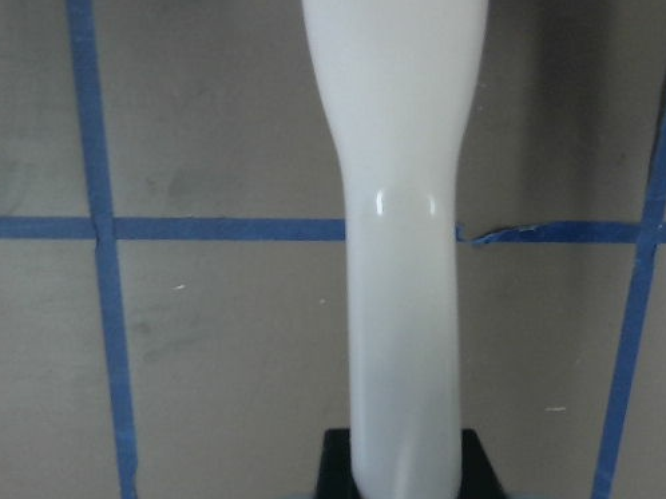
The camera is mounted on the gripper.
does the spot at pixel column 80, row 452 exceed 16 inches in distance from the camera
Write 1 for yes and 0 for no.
0
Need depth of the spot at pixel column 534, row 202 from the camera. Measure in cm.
It's about 26.4 centimetres away.
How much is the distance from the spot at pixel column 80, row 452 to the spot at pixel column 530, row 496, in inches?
roughly 8.9 inches
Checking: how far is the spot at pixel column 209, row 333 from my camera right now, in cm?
Maybe 28.7 centimetres.
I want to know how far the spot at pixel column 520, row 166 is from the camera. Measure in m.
That's 0.259 metres.
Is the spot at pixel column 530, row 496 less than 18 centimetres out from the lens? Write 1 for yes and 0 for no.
0
